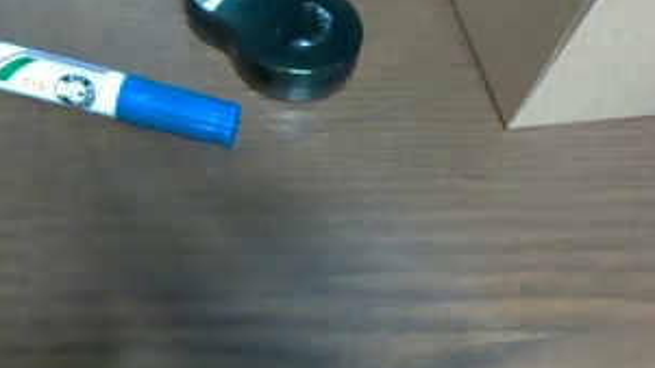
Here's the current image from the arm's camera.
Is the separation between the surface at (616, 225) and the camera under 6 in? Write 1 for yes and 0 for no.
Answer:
0
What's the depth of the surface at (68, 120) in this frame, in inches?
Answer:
9.2
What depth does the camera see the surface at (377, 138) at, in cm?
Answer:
25.0
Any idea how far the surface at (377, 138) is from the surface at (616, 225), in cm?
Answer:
8.8
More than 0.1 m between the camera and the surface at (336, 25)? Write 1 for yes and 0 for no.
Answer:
1
